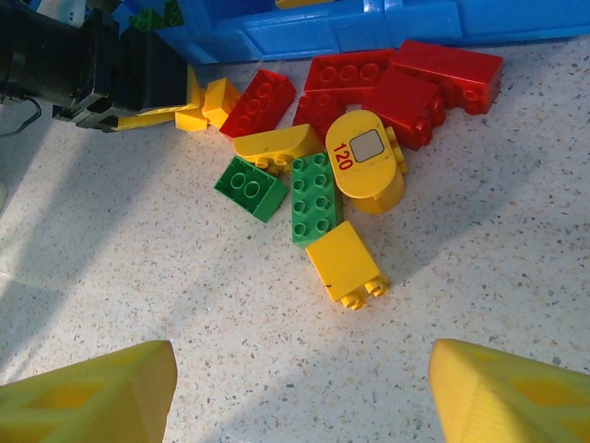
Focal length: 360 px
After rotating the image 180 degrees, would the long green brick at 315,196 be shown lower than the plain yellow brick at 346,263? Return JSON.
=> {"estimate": "yes"}
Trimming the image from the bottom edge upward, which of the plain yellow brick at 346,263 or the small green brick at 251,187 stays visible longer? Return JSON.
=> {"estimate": "the small green brick"}
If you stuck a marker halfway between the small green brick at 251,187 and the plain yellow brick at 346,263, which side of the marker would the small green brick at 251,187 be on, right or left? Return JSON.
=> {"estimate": "left"}
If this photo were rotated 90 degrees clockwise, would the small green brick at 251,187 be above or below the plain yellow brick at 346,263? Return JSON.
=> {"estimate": "above"}
